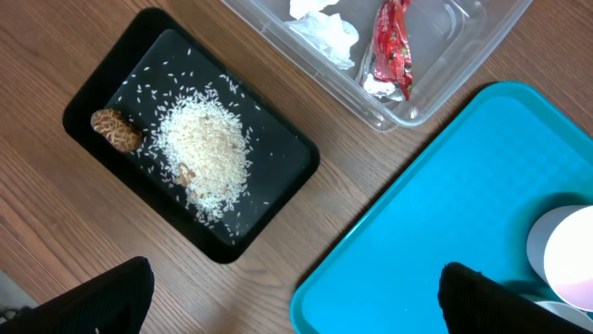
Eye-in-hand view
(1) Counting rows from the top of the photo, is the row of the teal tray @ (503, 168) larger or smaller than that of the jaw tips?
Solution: Smaller.
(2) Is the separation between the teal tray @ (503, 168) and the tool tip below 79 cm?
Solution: Yep.
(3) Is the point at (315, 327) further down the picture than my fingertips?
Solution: Yep.
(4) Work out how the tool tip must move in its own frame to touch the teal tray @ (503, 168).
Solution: 25.5 cm right, 9.1 cm down, 26.2 cm forward.
